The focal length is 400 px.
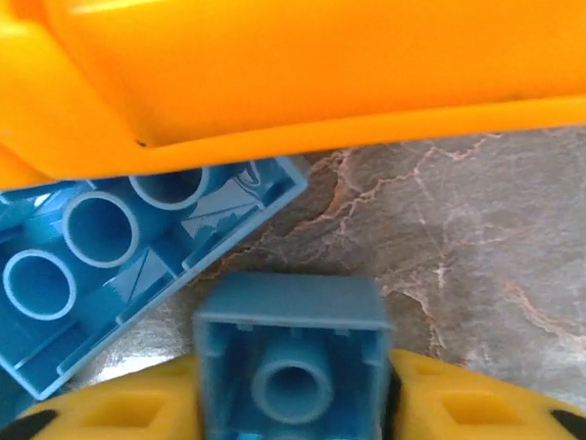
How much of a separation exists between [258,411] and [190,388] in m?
0.013

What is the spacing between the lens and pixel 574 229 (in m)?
0.082

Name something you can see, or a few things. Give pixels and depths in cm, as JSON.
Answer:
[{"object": "orange bin", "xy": [327, 58], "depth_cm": 4.0}, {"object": "blue brick", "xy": [291, 375], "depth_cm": 7.2}]

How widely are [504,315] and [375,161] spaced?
4.5 centimetres

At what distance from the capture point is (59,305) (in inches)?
2.86

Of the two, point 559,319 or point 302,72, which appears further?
point 559,319

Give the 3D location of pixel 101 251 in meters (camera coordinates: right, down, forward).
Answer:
(-0.033, 0.005, 0.068)

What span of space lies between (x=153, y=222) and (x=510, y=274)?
0.074 m

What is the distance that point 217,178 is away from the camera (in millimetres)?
67

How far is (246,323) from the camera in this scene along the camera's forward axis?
2.63 inches

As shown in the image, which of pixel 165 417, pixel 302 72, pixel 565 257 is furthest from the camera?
pixel 565 257

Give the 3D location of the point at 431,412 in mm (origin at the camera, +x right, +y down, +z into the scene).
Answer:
(22, 31, 63)

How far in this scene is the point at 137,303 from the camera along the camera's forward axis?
7.2 centimetres

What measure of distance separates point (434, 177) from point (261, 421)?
5.8 cm

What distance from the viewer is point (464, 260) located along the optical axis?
0.085 m

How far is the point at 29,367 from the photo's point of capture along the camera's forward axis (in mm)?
74

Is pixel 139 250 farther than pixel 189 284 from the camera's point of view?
No

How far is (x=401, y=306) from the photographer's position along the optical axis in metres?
0.089
